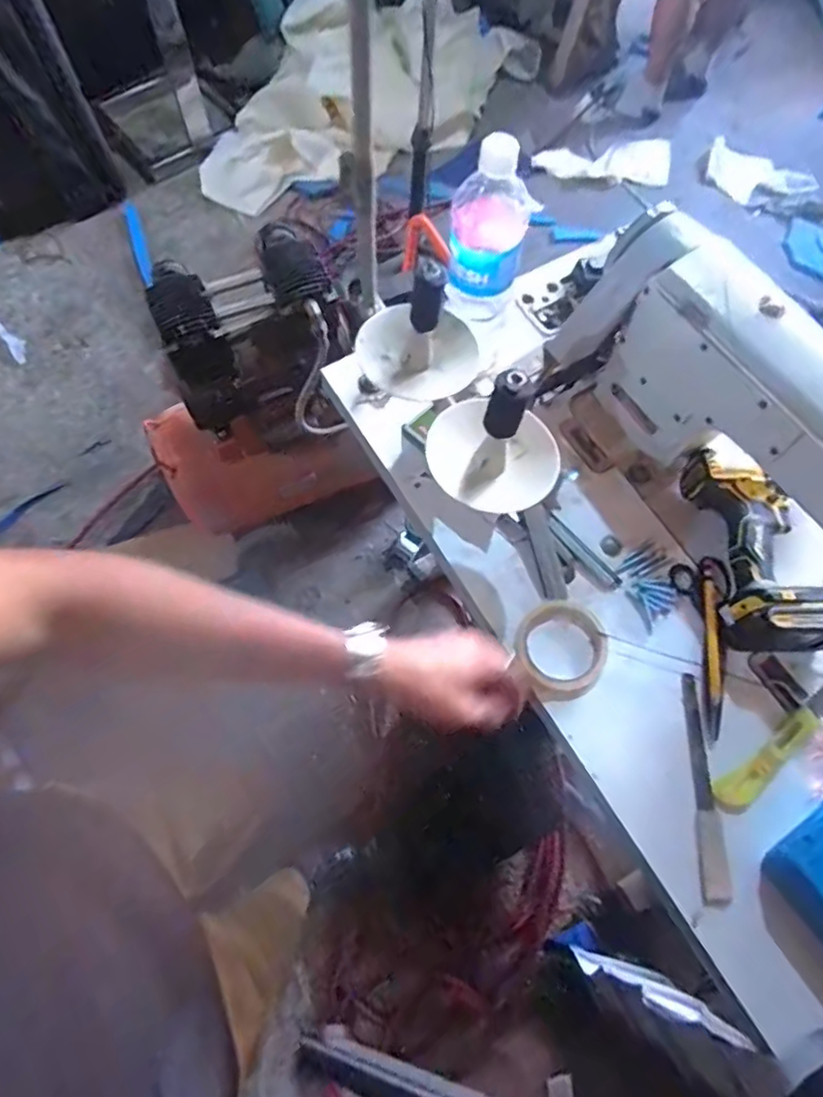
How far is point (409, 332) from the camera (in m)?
0.512
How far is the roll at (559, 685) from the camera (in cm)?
63.5
